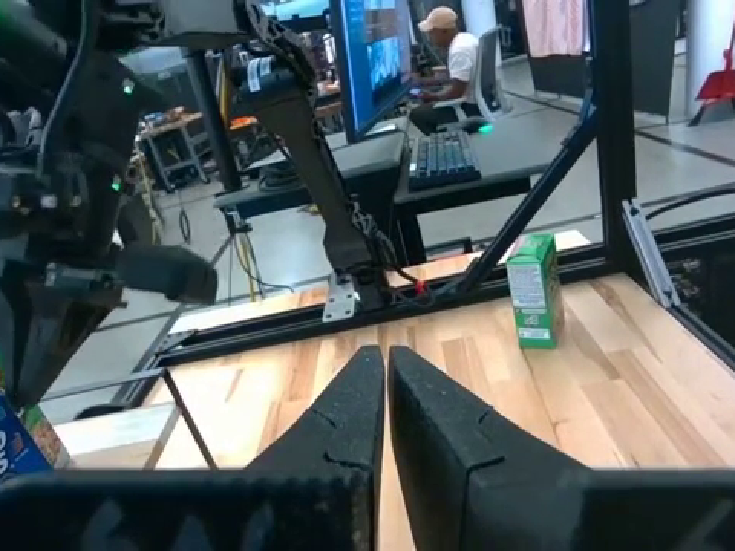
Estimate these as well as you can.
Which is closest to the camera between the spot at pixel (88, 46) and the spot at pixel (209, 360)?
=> the spot at pixel (88, 46)
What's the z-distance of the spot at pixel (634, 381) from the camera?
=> 52.7 cm
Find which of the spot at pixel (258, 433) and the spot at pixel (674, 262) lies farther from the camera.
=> the spot at pixel (674, 262)
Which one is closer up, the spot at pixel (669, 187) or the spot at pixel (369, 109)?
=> the spot at pixel (369, 109)
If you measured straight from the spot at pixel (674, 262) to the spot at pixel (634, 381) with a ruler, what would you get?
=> 28.2 cm
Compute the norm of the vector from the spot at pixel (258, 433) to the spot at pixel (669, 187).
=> 339.1 cm
